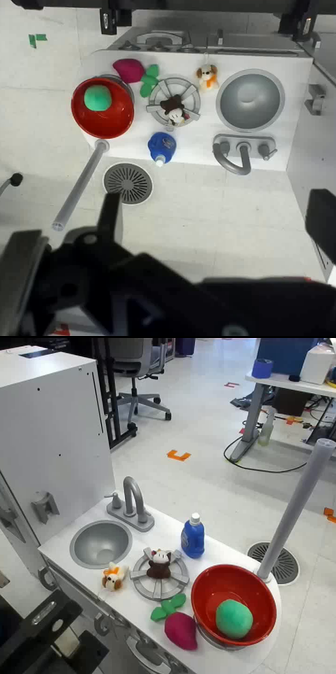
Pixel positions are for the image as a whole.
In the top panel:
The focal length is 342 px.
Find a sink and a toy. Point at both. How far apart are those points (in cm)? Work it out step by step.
Sink: at (250, 103), depth ≈ 86.5 cm
Toy: at (172, 104), depth ≈ 86.4 cm
Offset in the image plane ≈ 19.6 cm
Depth offset = 86.5 - 86.4 = 0.1 cm
Straight-line distance = sqrt(offset in the image plane^2 + depth offset^2) = sqrt(19.6^2 + 0.1^2) = 19.6 cm
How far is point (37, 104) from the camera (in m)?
1.489
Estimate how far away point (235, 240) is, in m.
1.634
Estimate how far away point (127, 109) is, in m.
0.886
